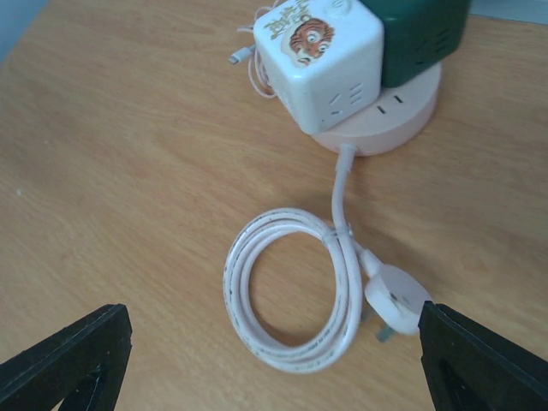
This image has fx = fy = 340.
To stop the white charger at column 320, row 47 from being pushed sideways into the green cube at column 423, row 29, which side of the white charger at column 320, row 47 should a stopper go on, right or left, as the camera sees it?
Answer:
right
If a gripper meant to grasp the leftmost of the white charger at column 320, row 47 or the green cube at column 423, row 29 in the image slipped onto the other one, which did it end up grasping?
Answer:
the green cube
